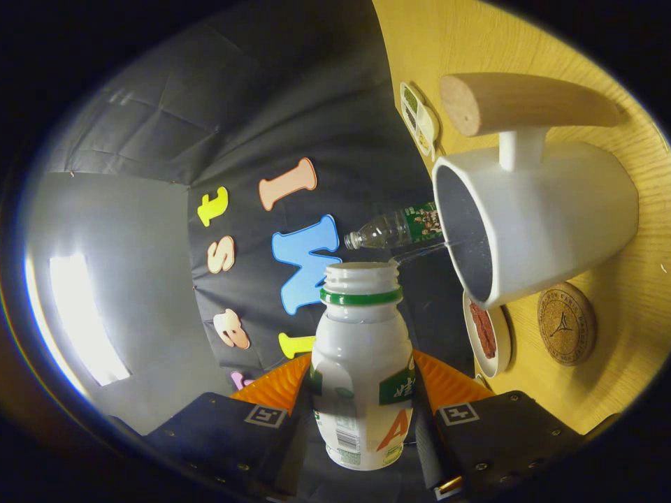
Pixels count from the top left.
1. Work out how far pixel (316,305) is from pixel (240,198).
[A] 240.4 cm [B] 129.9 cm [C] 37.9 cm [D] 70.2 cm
[D] 70.2 cm
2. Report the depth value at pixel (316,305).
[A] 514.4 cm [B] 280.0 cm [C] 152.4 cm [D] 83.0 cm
[D] 83.0 cm
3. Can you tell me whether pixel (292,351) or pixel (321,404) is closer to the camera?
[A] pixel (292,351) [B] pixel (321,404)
[B] pixel (321,404)
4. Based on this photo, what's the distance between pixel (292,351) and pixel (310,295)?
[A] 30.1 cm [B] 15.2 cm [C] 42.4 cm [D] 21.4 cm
[A] 30.1 cm
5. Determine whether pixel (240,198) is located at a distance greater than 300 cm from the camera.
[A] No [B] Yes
[A] No
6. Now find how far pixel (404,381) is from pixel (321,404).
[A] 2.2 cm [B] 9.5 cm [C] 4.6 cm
[C] 4.6 cm
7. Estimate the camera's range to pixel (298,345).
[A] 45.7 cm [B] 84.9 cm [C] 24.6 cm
[B] 84.9 cm
